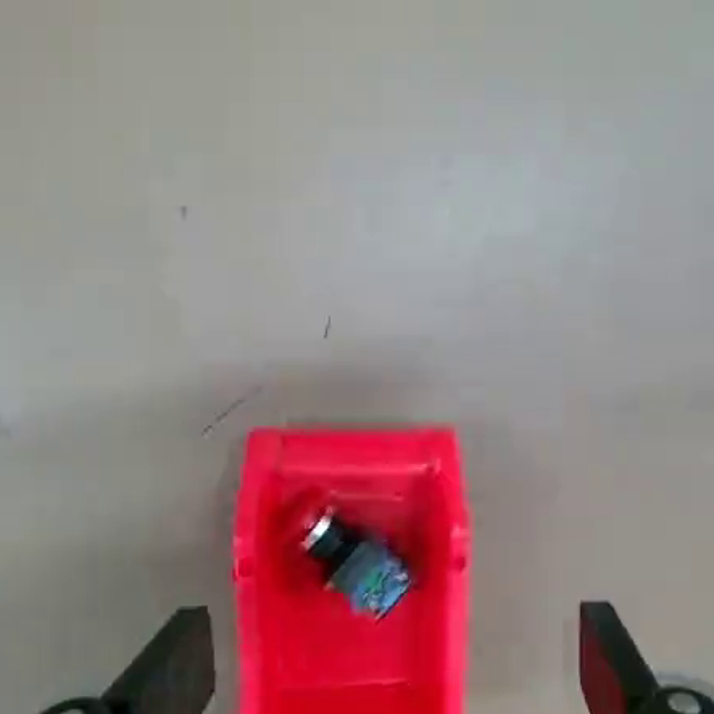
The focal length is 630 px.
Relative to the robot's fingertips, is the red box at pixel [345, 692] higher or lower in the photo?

The red box at pixel [345, 692] is lower in the photo.

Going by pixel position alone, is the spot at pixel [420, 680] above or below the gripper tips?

The spot at pixel [420, 680] appears below the gripper tips in the picture.

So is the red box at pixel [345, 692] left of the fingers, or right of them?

Left.

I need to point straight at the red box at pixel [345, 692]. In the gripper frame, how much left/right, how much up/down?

Move the gripper 1.8 inches left and 5.9 inches down.

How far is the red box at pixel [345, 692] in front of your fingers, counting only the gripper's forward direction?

About 7.8 inches, forward only.

